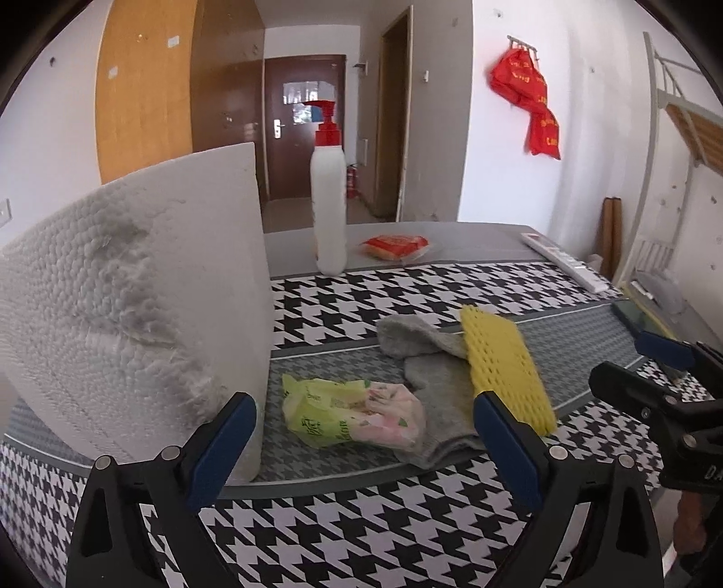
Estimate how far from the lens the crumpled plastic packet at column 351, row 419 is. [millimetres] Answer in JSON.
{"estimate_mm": 135}
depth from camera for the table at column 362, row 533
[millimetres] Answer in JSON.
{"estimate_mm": 115}
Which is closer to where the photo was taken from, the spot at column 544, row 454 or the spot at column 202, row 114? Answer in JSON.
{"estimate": "spot at column 544, row 454"}
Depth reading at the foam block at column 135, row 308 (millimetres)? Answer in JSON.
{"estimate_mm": 57}
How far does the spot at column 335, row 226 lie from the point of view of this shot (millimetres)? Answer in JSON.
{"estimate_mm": 288}
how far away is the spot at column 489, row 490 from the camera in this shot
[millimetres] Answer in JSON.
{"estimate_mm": 131}
